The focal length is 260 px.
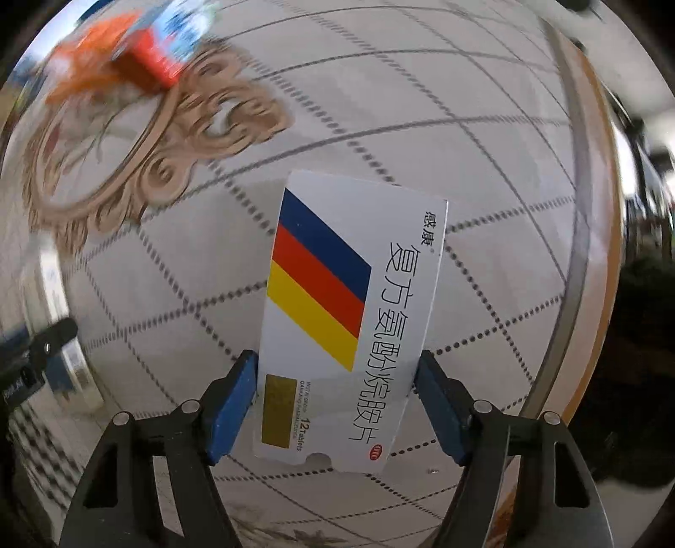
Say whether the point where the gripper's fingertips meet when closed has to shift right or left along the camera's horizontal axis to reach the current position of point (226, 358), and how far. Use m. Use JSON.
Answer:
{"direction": "left", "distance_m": 0.052}

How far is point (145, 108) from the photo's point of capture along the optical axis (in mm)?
98

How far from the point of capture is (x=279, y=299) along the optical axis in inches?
3.18

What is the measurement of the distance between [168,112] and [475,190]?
0.169m

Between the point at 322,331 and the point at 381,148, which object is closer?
the point at 322,331

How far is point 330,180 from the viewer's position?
0.256 feet

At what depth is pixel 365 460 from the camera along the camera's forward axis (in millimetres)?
86

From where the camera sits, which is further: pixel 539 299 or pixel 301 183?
pixel 539 299

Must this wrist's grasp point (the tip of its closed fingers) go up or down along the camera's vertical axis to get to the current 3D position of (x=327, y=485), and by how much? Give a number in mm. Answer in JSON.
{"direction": "down", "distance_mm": 72}

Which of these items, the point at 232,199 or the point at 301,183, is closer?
the point at 301,183

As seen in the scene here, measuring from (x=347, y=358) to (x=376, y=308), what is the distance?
1.9cm

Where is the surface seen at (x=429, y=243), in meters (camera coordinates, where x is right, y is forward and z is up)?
(0.030, 0.079, 0.014)

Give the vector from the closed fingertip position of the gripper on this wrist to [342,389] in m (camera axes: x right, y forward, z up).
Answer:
(0.001, -0.046, 0.002)

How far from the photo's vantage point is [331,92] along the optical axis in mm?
98

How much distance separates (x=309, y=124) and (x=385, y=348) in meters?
0.099

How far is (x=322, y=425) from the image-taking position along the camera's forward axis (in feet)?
0.277

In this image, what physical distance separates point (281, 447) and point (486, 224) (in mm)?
134

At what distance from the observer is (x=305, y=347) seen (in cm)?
8.2

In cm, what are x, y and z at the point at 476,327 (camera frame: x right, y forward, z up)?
(6.7, 11.1, -2.0)

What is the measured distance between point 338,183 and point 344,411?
76 millimetres

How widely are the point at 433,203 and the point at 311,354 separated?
0.063m

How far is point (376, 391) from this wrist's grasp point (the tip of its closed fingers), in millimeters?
48

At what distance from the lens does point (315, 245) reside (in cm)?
8.0

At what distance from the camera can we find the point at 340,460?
86mm

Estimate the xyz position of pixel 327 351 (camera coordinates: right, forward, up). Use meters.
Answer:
(-0.003, 0.082, -0.021)
